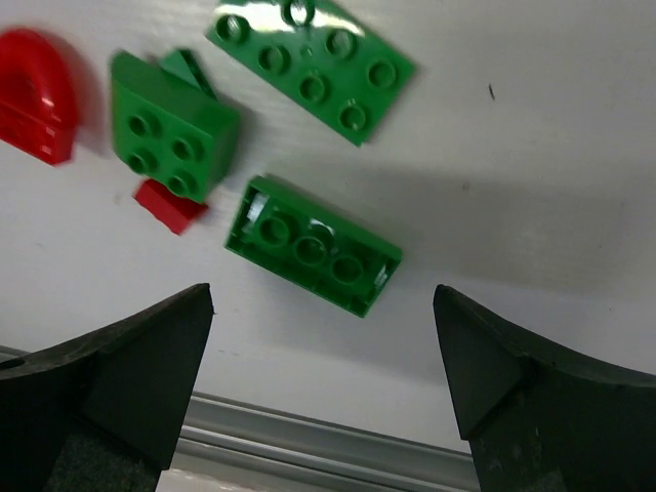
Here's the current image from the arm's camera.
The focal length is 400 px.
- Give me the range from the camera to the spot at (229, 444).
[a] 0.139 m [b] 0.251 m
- [b] 0.251 m
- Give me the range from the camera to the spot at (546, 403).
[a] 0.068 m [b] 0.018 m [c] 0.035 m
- [a] 0.068 m
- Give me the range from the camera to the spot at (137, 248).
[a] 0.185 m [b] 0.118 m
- [a] 0.185 m
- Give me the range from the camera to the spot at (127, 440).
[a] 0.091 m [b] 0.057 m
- [a] 0.091 m
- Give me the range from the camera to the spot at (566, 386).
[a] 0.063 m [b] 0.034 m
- [a] 0.063 m
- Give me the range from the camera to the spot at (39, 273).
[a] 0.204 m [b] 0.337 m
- [a] 0.204 m
